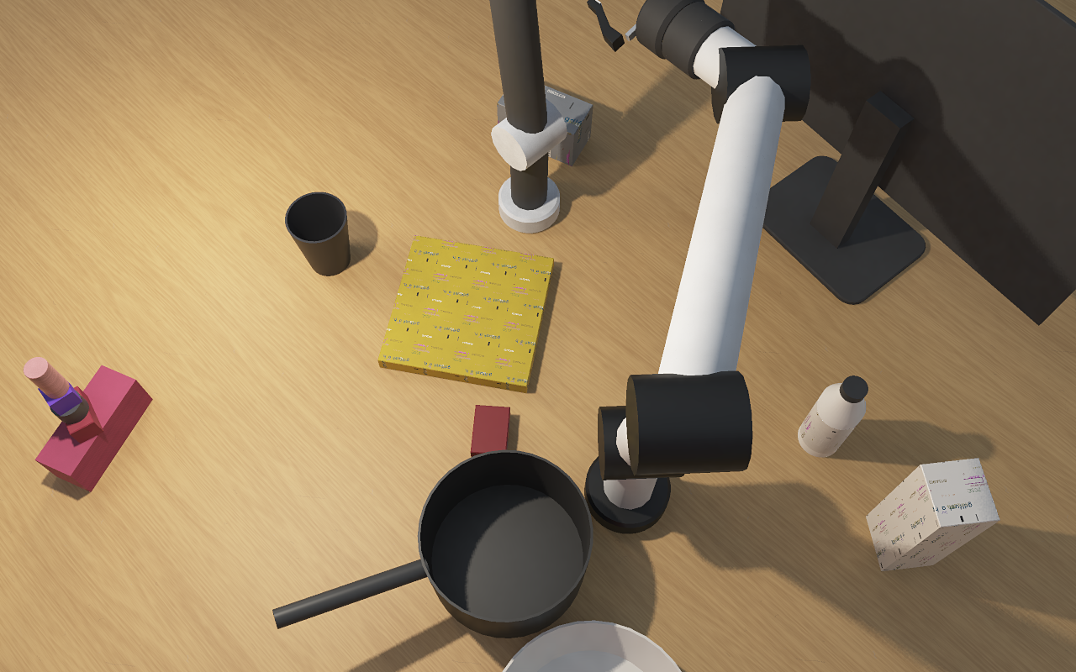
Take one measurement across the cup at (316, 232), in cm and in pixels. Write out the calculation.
Real size ≈ 11.4 cm
Edge pixels: (313, 193), (320, 274)
Apparent size = sqrt((320 - 313)^2 + (274 - 193)^2) = 81 px
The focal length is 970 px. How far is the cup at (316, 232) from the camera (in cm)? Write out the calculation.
Depth = focal length * real size / apparent size = 970 * 11.4 / 81 = 136.5 cm
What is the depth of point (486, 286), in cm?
136.1
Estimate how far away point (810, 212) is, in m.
1.439
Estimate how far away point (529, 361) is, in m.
1.308
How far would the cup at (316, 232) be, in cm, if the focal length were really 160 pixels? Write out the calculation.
Depth = focal length * real size / apparent size = 160 * 11.4 / 81 = 22.5 cm
